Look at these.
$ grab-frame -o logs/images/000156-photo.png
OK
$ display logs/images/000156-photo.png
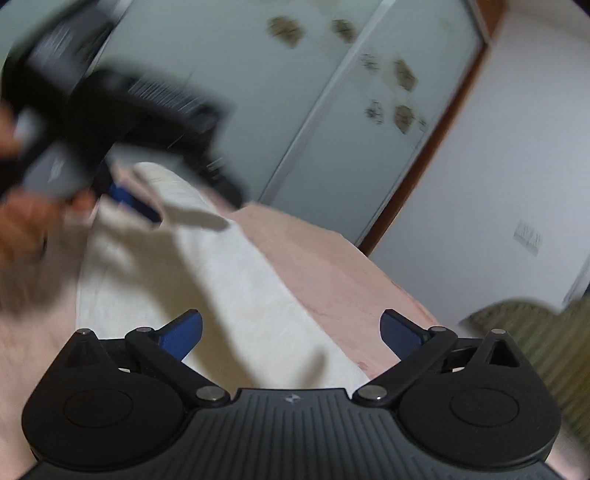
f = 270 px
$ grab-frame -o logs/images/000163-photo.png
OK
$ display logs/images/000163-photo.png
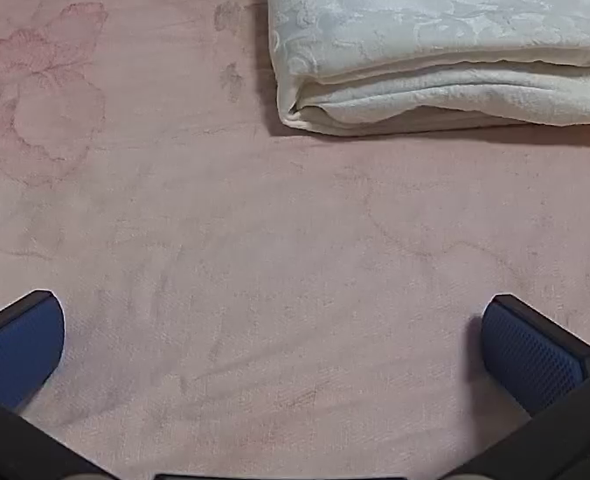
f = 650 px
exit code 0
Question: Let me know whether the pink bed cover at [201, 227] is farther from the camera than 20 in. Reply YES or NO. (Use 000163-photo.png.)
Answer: NO.

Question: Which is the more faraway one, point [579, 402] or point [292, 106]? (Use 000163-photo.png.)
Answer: I think point [292, 106].

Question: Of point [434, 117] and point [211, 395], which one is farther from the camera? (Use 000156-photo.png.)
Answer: I think point [434, 117].

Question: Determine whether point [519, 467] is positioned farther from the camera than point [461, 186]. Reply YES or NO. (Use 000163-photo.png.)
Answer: NO.

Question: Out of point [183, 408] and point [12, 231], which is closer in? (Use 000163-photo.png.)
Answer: That's point [183, 408].

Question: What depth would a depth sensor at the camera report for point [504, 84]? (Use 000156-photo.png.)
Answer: The depth is 44.0 in.

